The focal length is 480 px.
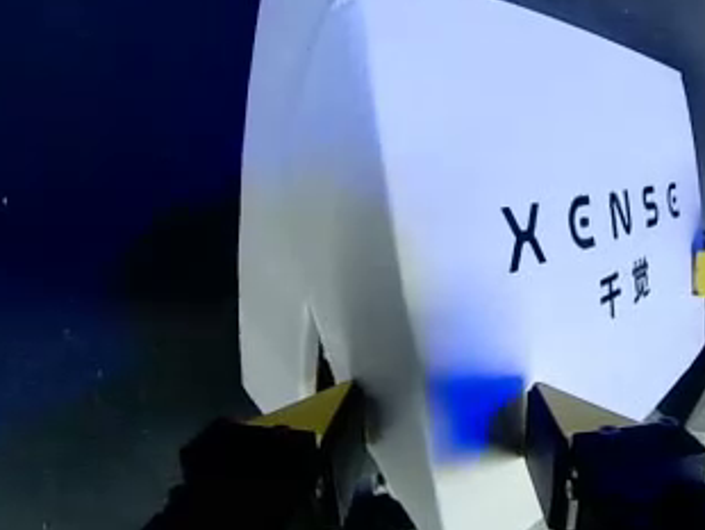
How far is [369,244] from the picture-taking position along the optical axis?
9.3 cm

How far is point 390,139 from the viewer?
85mm

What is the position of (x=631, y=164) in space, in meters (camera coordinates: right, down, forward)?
(0.094, -0.033, 0.142)

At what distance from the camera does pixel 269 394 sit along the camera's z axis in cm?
15.9

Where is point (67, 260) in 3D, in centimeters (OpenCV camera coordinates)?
(-8.7, 0.1, 12.7)

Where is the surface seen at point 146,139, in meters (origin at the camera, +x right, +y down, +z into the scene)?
(-0.060, -0.033, 0.125)

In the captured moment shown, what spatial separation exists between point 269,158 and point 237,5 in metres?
0.046

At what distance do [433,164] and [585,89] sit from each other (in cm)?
6.7

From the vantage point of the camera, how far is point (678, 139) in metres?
0.170

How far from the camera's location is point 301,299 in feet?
0.392

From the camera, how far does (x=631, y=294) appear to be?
0.146 metres

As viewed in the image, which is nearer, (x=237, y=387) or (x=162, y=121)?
(x=162, y=121)

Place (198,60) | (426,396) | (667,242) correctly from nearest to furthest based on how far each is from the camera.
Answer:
(426,396), (198,60), (667,242)

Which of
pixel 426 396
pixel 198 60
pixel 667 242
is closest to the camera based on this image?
pixel 426 396

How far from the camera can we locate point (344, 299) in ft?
0.340

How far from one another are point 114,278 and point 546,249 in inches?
4.93

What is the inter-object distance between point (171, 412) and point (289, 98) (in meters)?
0.127

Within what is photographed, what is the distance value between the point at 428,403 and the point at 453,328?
0.052ft

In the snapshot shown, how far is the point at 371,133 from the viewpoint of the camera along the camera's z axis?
0.086 metres

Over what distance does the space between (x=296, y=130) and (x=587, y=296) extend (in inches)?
3.50

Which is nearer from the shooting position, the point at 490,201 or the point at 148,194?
the point at 490,201

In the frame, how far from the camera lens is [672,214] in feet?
0.539

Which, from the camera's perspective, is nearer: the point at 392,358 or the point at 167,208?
the point at 392,358
